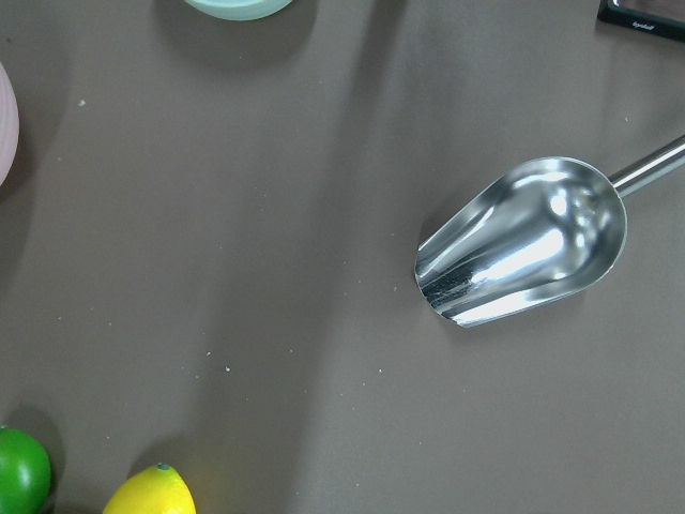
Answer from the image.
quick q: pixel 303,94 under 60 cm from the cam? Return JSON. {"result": true}
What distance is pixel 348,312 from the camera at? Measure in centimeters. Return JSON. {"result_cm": 38.3}
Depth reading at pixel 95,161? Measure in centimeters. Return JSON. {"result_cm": 40.0}
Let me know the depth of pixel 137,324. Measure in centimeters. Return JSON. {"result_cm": 38.9}
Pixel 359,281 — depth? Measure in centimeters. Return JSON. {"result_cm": 38.5}
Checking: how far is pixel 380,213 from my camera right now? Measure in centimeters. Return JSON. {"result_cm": 38.8}
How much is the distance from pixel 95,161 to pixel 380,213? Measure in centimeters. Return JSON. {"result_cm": 23.4}
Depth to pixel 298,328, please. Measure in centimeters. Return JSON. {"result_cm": 38.4}
